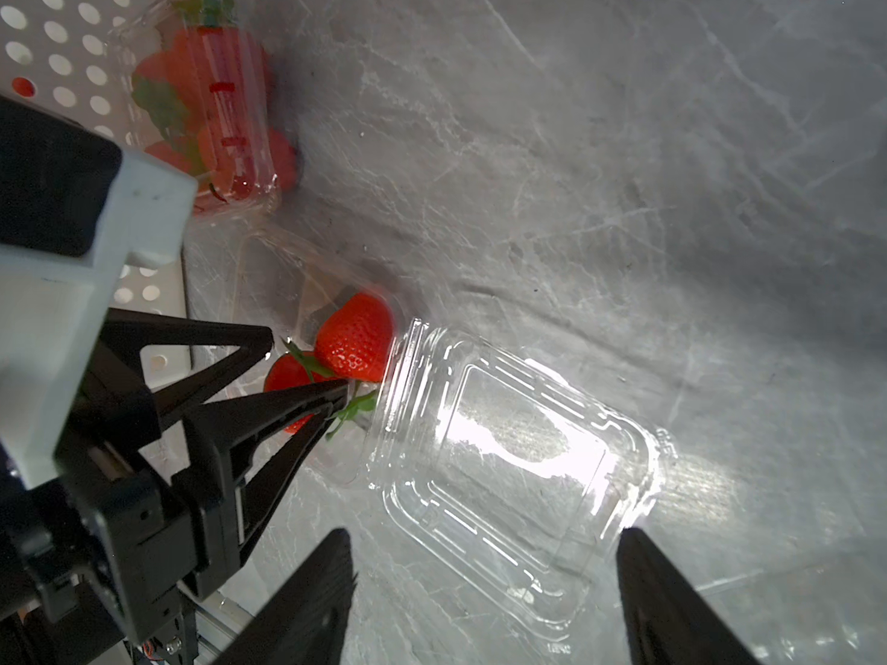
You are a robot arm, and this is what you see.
Operator: Would you say the closed container near <212, 103> is left or right of the gripper?
Robot: left
Operator: How far forward of the tool tip is the closed container near <212, 103>, along the tool axis?
Robot: about 14.7 centimetres
Operator: how much up/down does the arm need to go, in the gripper frame, to face the closed container near <212, 103> straight on
Robot: up by 8.8 centimetres
